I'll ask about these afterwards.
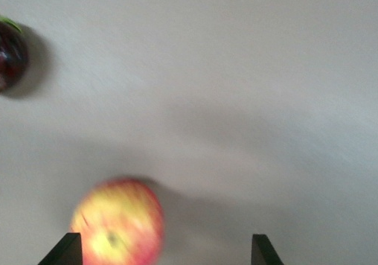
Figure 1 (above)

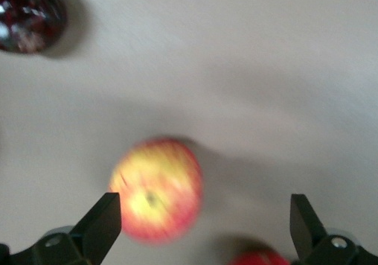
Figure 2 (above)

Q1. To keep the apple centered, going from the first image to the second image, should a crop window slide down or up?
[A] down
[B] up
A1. [B] up

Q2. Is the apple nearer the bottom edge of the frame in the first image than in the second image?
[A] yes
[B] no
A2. [A] yes

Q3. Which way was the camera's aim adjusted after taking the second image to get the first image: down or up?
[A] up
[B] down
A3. [A] up

